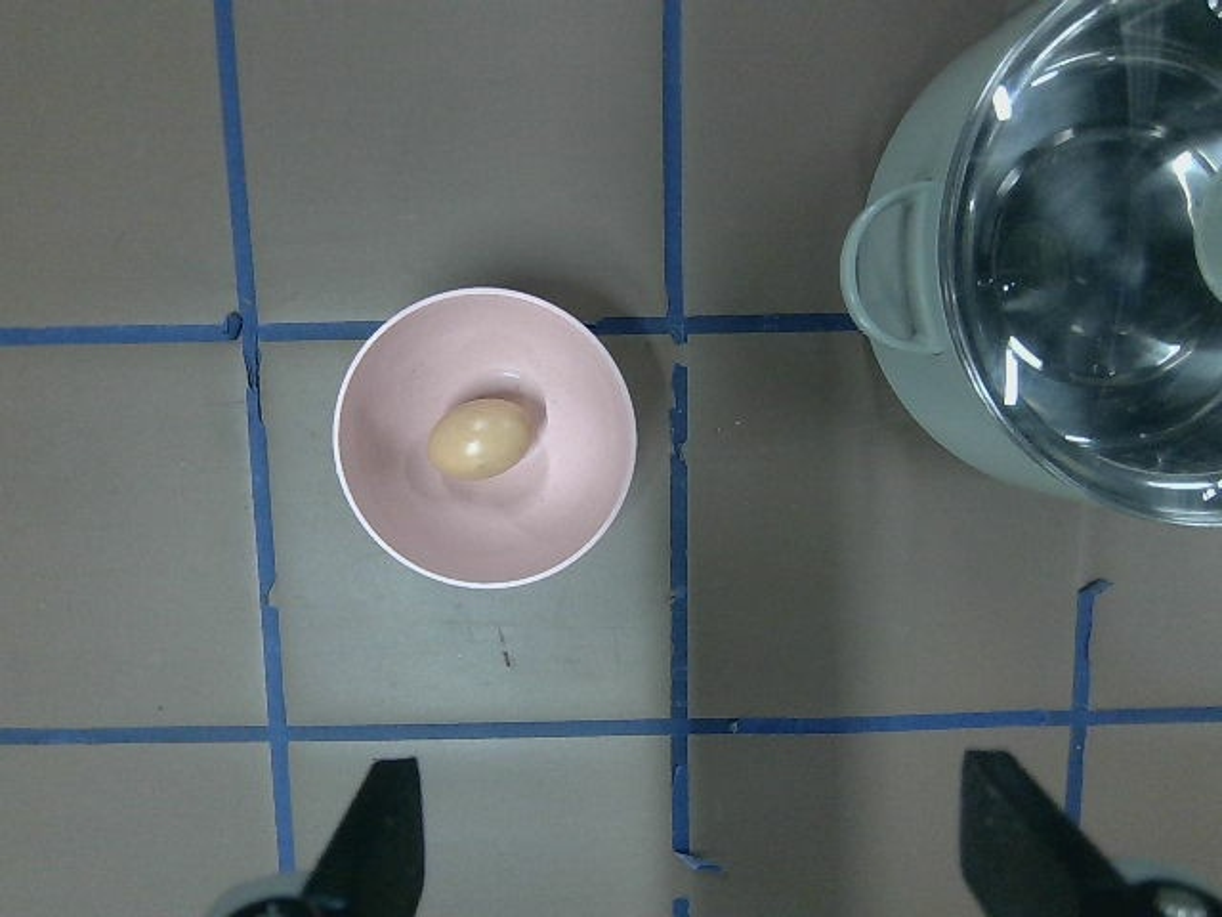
the lid seen at (1079, 256) depth ... 45cm
the small tan-brown oval egg seen at (485, 434) grip opening ... 5cm
the round pink bowl seen at (516, 526) width, estimated ... 15cm
